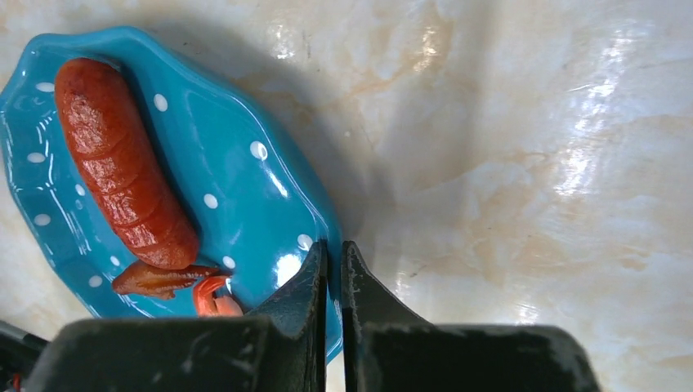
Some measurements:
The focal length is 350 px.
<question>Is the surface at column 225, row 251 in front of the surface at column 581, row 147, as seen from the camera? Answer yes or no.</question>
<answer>no</answer>
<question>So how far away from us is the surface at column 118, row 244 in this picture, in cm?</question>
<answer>20.4</answer>
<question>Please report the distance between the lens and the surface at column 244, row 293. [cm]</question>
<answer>18.2</answer>
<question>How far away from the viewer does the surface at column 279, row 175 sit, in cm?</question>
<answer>13.9</answer>
